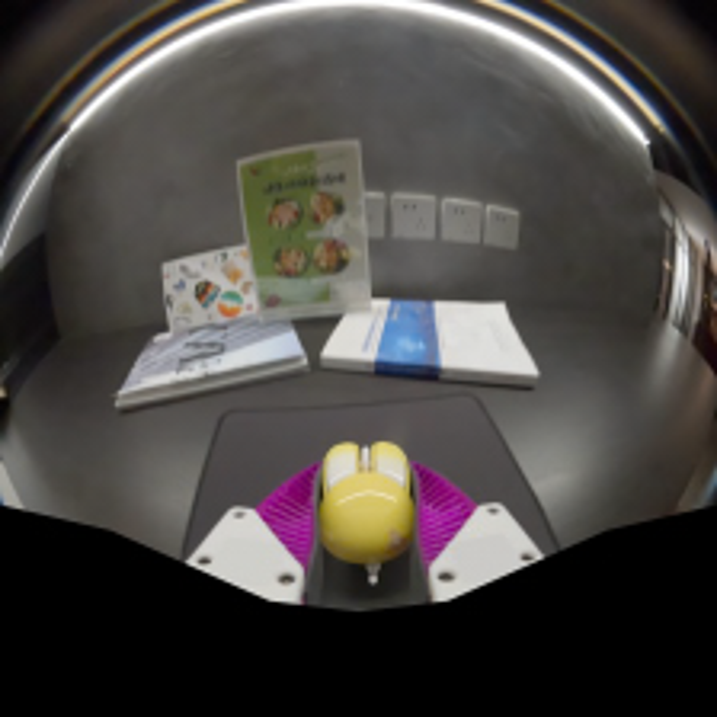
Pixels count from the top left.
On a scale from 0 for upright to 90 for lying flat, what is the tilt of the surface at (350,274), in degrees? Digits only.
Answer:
0
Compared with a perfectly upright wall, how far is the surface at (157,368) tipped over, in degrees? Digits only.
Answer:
89
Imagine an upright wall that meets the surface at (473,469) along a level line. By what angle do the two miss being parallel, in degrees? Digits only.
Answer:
89
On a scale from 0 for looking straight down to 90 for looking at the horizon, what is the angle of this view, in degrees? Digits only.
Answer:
59
